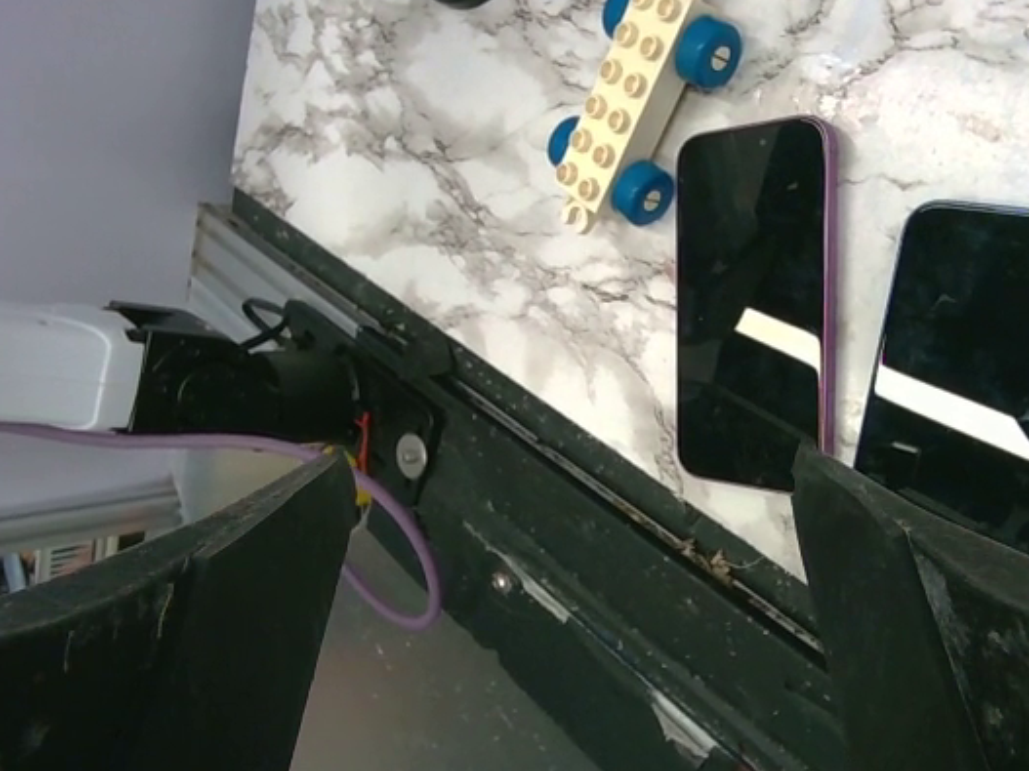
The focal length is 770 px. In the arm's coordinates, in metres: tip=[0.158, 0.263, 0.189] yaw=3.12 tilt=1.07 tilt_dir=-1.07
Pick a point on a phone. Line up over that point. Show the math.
Phone: pixel (1008, 301)
Spot straight below the gripper: (902, 420)
Gap right in the image ~ 0.036 m
Gap up in the image ~ 0.040 m
Image right, in the arm's axes = (cos(yaw), sin(yaw)) = (cos(3.12), sin(3.12)) = (-1.000, 0.022)
Image up, in the arm's axes = (-sin(yaw), cos(yaw)) = (-0.022, -1.000)
Move = gap right * image right + gap up * image up = 0.036 * (-1.000, 0.022) + 0.040 * (-0.022, -1.000) = (-0.037, -0.039) m
Goal = tip + move = (0.158, 0.263) + (-0.037, -0.039) = (0.121, 0.224) m
Length of the move = sqrt((-0.037)**2 + (-0.039)**2) = 0.054 m
Lined up before the move (within 0.02 m)? 0.054 >= 0.02, so no
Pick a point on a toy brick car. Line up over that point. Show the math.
Toy brick car: pixel (668, 43)
Spot straight below the gripper: (902, 420)
Gap right in the image ~ -0.082 m
Gap up in the image ~ 0.150 m
Image right, in the arm's axes = (cos(yaw), sin(yaw)) = (cos(3.12), sin(3.12)) = (-1.000, 0.022)
Image up, in the arm's axes = (-sin(yaw), cos(yaw)) = (-0.022, -1.000)
Move = gap right * image right + gap up * image up = -0.082 * (-1.000, 0.022) + 0.150 * (-0.022, -1.000) = (0.079, -0.152) m
Goal = tip + move = (0.158, 0.263) + (0.079, -0.152) = (0.237, 0.111) m
Length of the move = sqrt(0.079**2 + (-0.152)**2) = 0.171 m
Lined up before the move (within 0.02 m)? 0.171 >= 0.02, so no
